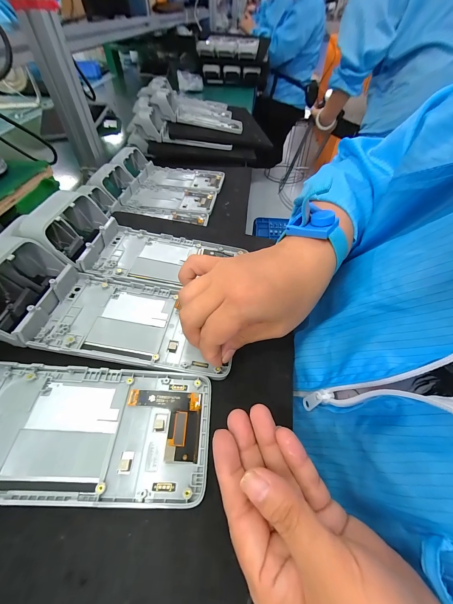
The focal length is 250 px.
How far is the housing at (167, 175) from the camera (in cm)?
51.0
